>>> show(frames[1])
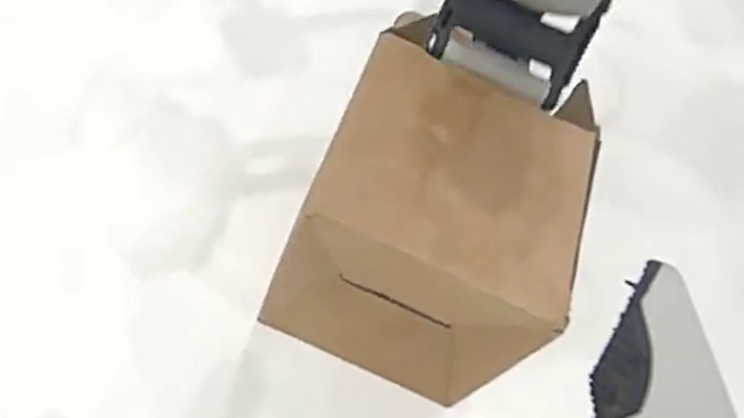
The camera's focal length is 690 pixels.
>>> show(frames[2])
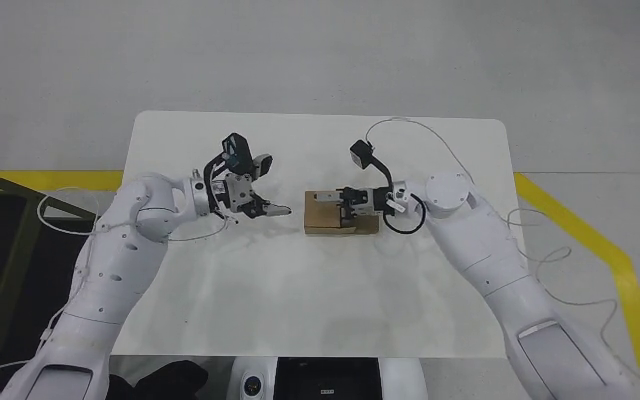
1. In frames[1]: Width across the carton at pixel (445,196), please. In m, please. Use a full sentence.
Measured across, the carton at pixel (445,196) comes to 0.081 m.
